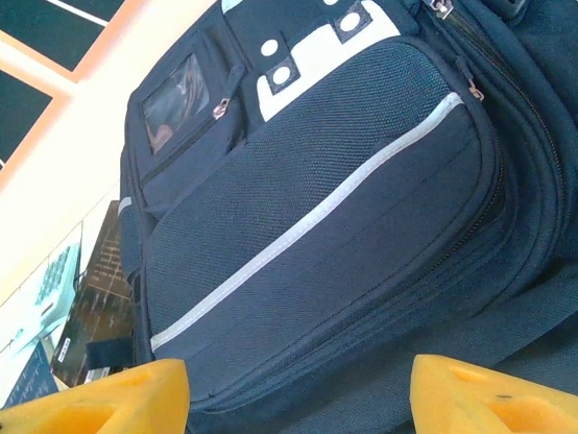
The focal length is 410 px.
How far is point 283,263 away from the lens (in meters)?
0.223

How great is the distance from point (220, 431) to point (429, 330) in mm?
128

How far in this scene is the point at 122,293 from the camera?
41.3 cm

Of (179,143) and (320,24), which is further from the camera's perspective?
(179,143)

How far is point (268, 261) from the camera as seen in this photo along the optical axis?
23.0cm

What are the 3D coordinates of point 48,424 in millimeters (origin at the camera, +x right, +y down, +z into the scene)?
(-39, 34, 66)

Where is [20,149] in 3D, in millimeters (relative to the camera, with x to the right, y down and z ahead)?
(-343, -86, 524)

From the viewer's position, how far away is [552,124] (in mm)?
184

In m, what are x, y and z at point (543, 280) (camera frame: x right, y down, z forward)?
(0.111, 0.027, 0.177)

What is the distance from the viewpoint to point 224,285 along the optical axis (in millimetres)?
243

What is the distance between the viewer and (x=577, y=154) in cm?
17.6

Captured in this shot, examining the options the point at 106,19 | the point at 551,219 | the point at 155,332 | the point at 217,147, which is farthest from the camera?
the point at 106,19

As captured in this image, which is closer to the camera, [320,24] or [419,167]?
[419,167]

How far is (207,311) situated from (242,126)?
142mm

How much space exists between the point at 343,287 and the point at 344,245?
0.067ft

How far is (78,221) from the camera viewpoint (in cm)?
61.4

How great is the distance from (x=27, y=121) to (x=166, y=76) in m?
0.221

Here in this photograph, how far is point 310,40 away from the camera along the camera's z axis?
0.966ft

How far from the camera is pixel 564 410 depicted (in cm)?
6.4

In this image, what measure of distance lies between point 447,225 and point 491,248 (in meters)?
0.022

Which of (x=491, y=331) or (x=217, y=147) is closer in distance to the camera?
(x=491, y=331)

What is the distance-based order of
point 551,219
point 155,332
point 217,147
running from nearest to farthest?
point 551,219, point 155,332, point 217,147

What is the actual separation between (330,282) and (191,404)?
0.360 ft
